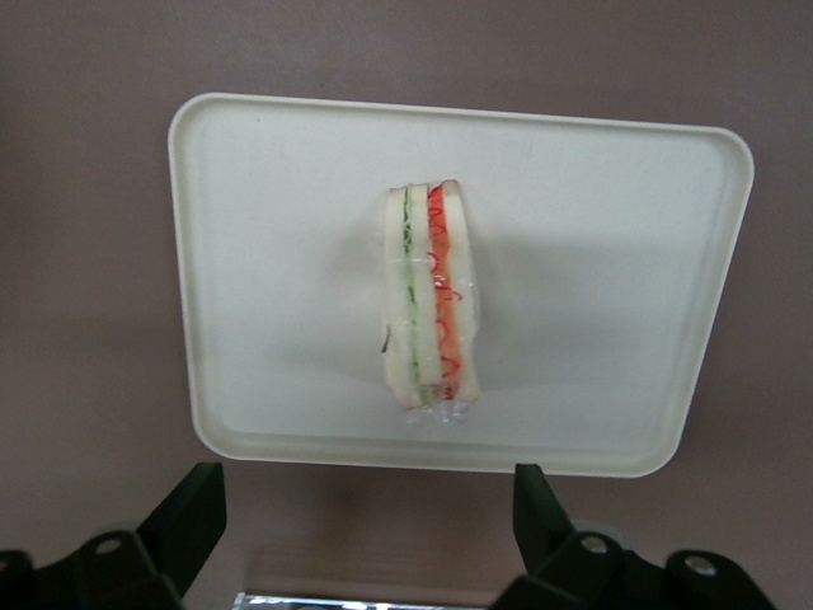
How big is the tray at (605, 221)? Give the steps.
Actual span ≈ 38.4 cm
Edges: (179, 272), (715, 308)
Span in pixels = √((715 - 179)² + (308 - 272)²) = 537 px
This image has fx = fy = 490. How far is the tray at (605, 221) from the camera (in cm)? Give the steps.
Depth = focal length × actual span / span in pixels = 490 × 38.4 / 537 = 35.0 cm
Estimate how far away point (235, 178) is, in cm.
32.5
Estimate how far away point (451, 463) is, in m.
0.398
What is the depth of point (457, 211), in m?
0.314
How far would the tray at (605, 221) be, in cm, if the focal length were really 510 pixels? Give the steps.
Depth = focal length × actual span / span in pixels = 510 × 38.4 / 537 = 36.5 cm
